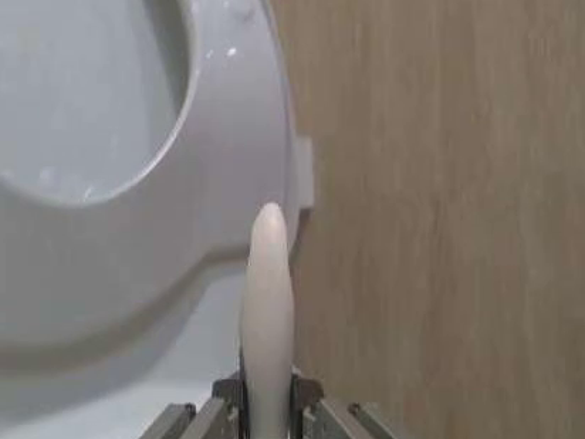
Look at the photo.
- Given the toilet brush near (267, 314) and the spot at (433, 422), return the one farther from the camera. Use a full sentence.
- As for the toilet brush near (267, 314) and the spot at (433, 422), the farther away is the spot at (433, 422).
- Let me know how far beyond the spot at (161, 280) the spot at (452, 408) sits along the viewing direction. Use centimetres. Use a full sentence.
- Taking the spot at (161, 280) as the reference, the spot at (452, 408) is farther away by 30.1cm.
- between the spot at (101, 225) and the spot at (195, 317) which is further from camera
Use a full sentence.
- Given the spot at (101, 225) and the spot at (195, 317), the farther one from the lens is the spot at (195, 317).
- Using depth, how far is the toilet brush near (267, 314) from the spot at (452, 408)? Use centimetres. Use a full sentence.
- Measured in 3D, the distance from the toilet brush near (267, 314) to the spot at (452, 408) is 52.3cm.
